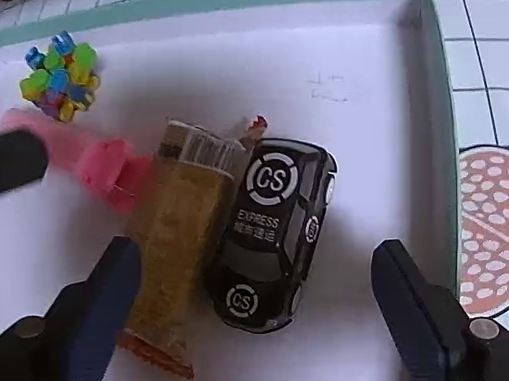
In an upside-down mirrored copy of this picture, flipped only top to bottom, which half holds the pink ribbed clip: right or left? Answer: left
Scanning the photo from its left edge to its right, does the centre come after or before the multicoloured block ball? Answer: after
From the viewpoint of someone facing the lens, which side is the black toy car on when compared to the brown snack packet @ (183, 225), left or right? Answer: left
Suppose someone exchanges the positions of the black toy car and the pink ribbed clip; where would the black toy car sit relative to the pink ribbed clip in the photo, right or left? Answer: left
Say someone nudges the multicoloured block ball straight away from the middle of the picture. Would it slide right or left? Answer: left
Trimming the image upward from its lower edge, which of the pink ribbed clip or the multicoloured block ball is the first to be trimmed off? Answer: the pink ribbed clip
